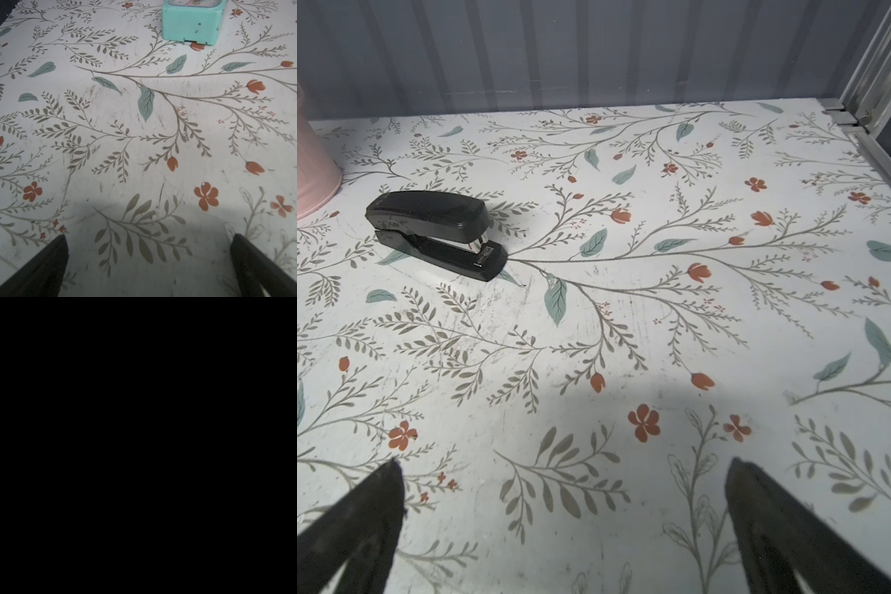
**quick check: the black stapler at pixel (439, 231) or the spot at pixel (448, 84) closer to cam? Answer in JSON.**
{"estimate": "black stapler at pixel (439, 231)"}

**Where along the depth axis is the spot at pixel (407, 375), counting from the camera, in millimeters? Answer in JSON.**
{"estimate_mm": 192}

**How far is the spot at pixel (600, 202) from me, looking through this camera, in millimeters? Answer in JSON.**
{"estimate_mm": 284}

**Depth of the spot at pixel (480, 529) from the viewer, in millimeters? Answer in JSON.**
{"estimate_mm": 150}

**Length of the straight line joining the black stapler at pixel (439, 231) and the spot at pixel (448, 84), in millimeters? Answer in JSON.**
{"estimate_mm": 265}

